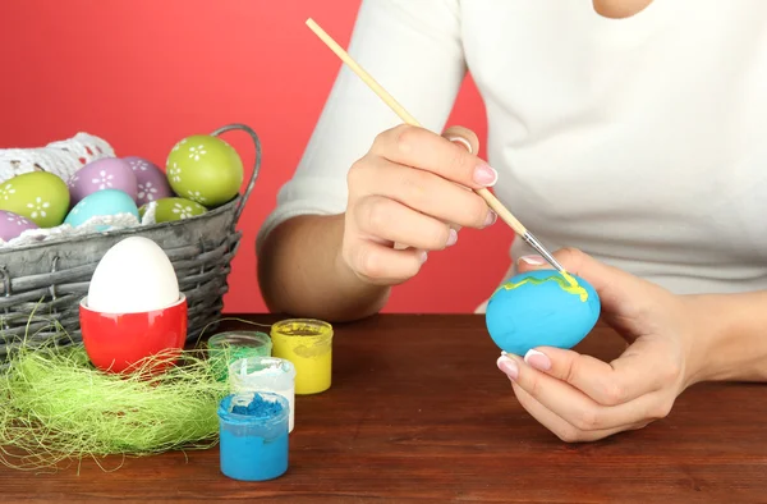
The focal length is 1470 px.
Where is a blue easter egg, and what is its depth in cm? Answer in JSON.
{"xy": [541, 311], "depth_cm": 72.5}
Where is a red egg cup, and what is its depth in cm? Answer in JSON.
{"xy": [134, 337], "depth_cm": 74.7}
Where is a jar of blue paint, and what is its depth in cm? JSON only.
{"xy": [253, 435], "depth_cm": 67.4}
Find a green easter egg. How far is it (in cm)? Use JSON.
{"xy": [205, 170], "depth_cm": 89.4}
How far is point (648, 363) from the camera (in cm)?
72.2
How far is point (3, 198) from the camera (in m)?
0.848
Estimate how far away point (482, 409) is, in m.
0.759
